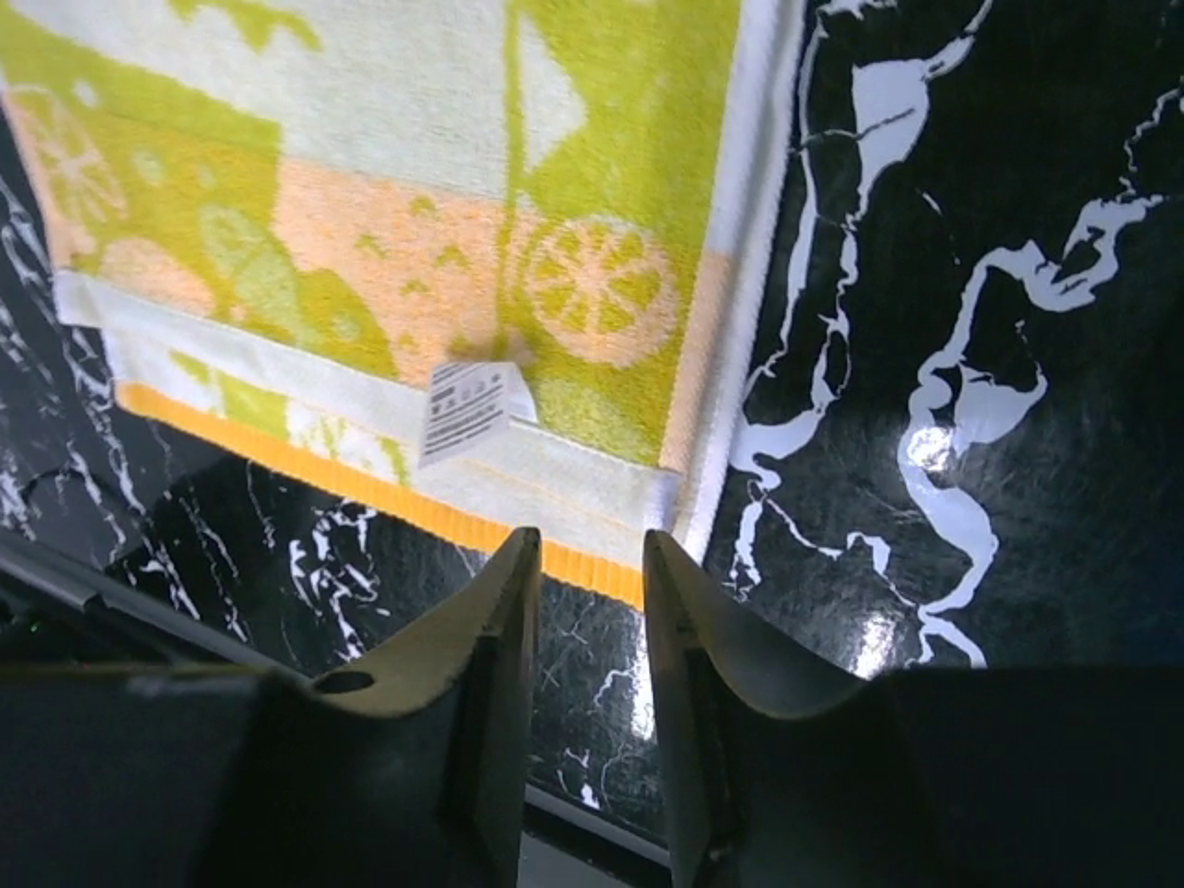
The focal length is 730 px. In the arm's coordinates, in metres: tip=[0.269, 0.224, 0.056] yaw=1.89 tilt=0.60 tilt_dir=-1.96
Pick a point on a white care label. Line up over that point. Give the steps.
White care label: at (468, 406)
Where the gripper would land: (668, 458)
Offset right in the image ≈ -0.051 m
Offset up in the image ≈ 0.009 m
Image right, in the arm's axes = (cos(yaw), sin(yaw)) = (cos(1.89), sin(1.89)) = (-0.314, 0.949)
Image up, in the arm's axes = (-sin(yaw), cos(yaw)) = (-0.949, -0.314)
Move = offset right × image right + offset up × image up = -0.051 × (-0.314, 0.949) + 0.009 × (-0.949, -0.314) = (0.007, -0.051) m
New position = tip + move = (0.269, 0.224) + (0.007, -0.051) = (0.276, 0.173) m
Distance to move = √(0.007² + (-0.051)²) = 0.051 m
Lined up already (within 0.02 m)? 0.051 ≥ 0.02, so no
